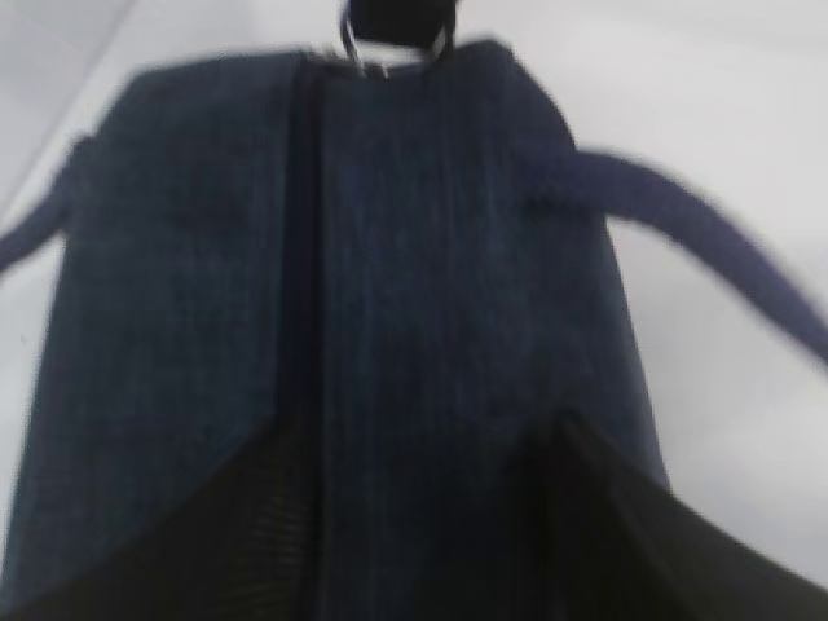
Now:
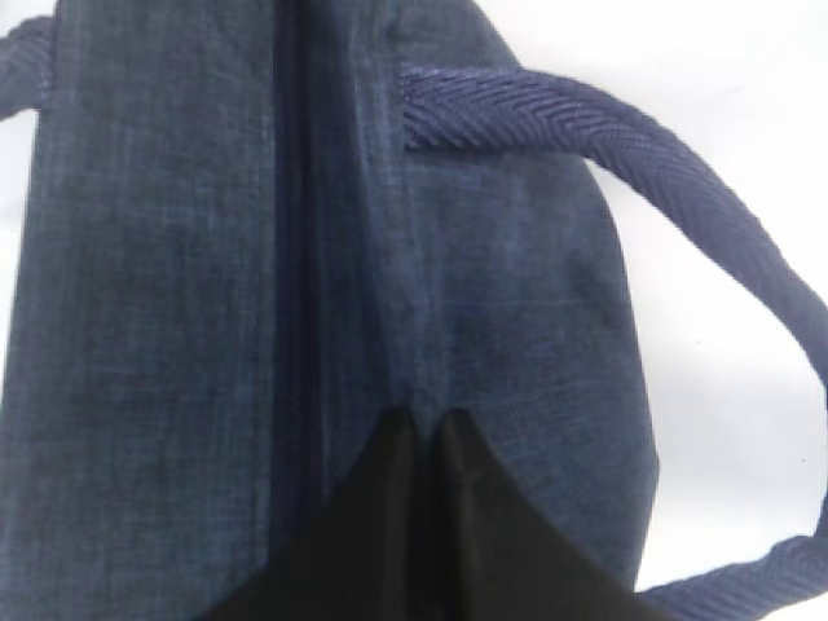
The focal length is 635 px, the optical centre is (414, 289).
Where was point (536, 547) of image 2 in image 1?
on the gripper
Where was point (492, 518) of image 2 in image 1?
on the gripper
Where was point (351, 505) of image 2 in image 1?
on the gripper
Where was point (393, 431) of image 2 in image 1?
on the gripper
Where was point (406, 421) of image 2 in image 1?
on the gripper
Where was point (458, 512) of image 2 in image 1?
on the gripper
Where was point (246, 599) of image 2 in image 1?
on the gripper
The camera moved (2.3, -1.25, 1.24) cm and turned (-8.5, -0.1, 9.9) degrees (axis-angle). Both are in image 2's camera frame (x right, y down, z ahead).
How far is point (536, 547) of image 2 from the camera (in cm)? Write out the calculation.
In image 1: it moves with the camera, so can't triangulate
Estimated depth ≈ 7.4 cm
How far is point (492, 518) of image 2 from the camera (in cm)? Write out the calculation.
In image 1: it moves with the camera, so can't triangulate
Estimated depth ≈ 8.1 cm
